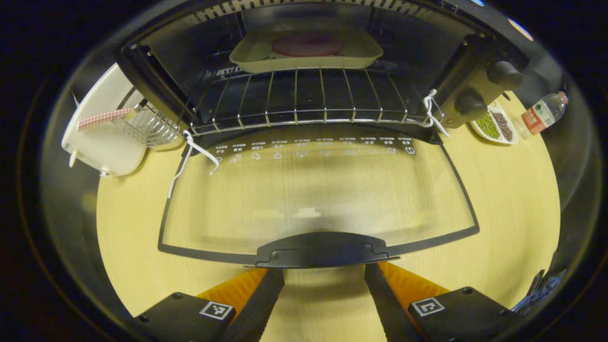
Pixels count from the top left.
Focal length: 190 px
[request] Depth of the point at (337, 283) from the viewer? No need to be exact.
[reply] Depth: 0.14 m.
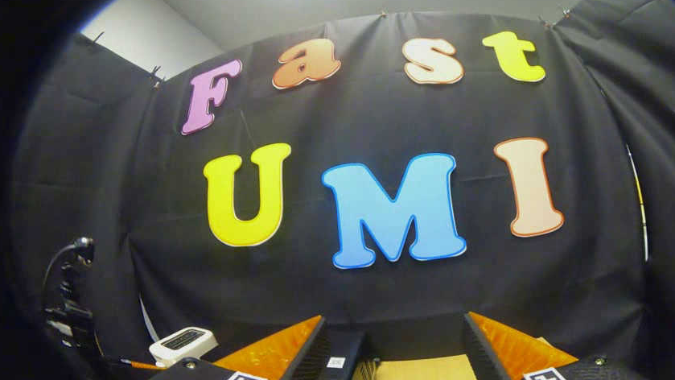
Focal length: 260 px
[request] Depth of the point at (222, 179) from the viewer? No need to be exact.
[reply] Depth: 0.76 m.
